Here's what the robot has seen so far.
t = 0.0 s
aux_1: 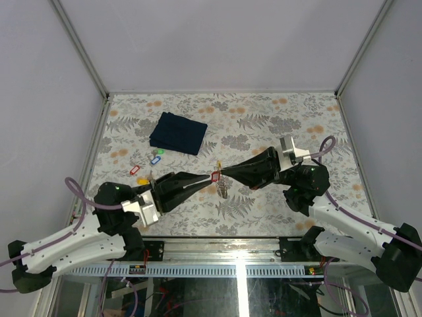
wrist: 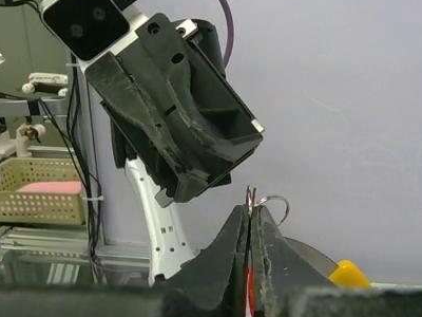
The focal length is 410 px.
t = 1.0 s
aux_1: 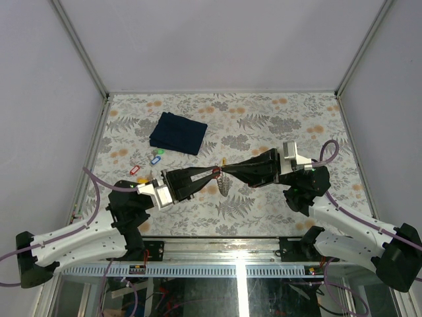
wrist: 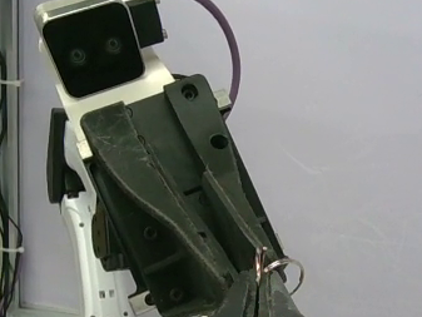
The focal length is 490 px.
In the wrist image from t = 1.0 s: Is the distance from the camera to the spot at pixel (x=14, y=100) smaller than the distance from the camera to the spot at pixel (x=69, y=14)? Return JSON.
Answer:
{"answer": false}
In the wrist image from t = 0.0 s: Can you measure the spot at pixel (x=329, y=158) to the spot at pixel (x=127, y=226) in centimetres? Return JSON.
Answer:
{"answer_cm": 43.7}
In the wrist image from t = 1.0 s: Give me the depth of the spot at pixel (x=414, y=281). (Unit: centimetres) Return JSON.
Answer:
{"answer_cm": 77.1}
